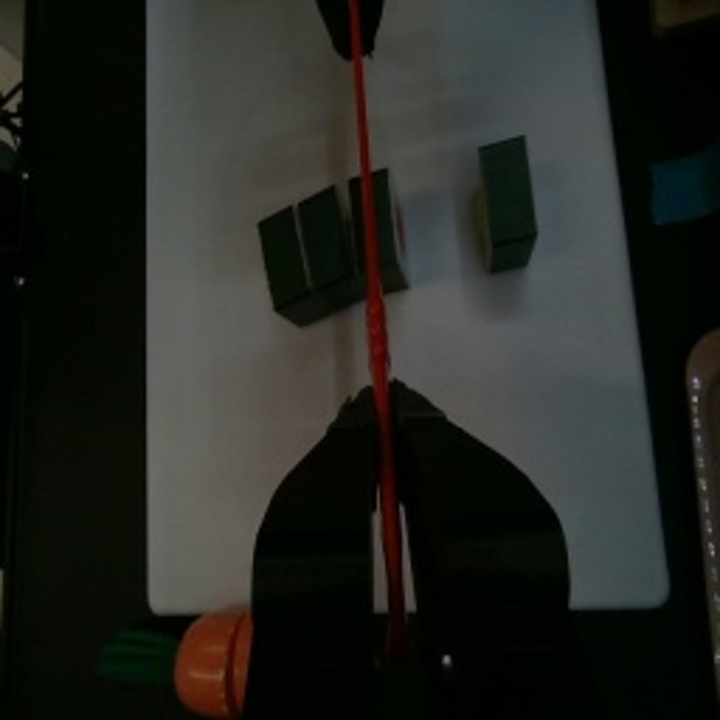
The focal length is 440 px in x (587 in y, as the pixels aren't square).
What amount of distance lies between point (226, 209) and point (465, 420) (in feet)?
0.545

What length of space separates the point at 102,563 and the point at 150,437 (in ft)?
0.216

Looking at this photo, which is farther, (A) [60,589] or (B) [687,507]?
(A) [60,589]

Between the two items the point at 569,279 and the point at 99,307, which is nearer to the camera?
the point at 569,279

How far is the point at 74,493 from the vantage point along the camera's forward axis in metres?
0.274

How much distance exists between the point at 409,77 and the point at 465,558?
22.1cm

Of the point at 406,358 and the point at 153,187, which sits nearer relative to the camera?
the point at 406,358

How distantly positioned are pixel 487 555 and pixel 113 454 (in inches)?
10.40

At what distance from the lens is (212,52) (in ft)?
0.893

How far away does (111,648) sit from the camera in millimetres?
258

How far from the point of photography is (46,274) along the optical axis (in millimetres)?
292

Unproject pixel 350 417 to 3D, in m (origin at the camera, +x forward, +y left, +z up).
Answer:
(0.113, 0.003, -0.011)

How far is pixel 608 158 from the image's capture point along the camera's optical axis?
8.47 inches

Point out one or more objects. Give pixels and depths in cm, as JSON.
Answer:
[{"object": "orange toy carrot", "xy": [201, 665], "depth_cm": 21.5}]

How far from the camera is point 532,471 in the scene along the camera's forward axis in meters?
0.214

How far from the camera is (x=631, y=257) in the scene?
21.0cm

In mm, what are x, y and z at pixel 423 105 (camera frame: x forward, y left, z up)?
(239, -33, 104)

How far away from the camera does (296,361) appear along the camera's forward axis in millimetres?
246
